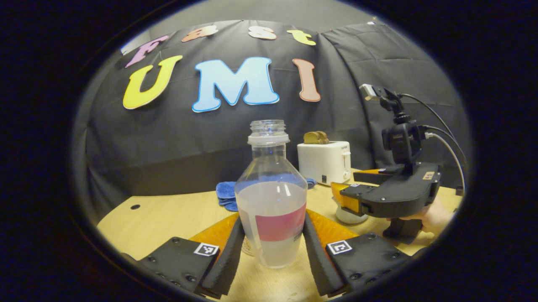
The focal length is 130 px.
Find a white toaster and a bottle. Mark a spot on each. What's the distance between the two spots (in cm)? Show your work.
White toaster: pixel (324, 158), depth ≈ 45.4 cm
Bottle: pixel (271, 187), depth ≈ 8.9 cm
Difference in the image plane ≈ 19.5 cm
Depth difference = 45.4 - 8.9 = 36.5 cm
Straight-line distance = sqrt(difference in the image plane^2 + depth difference^2) = sqrt(19.5^2 + 36.5^2) = 41.4 cm
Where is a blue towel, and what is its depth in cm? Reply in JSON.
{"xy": [225, 187], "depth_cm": 47.3}
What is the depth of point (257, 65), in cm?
50.5
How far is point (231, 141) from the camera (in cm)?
53.5
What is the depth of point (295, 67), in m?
0.55
